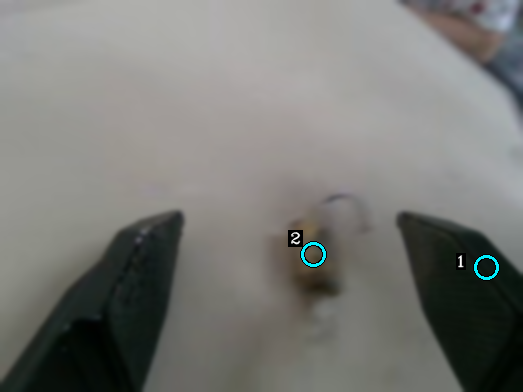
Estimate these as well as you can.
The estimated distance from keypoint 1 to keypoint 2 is 57 millimetres.
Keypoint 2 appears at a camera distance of 114 millimetres.
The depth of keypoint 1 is 64 millimetres.
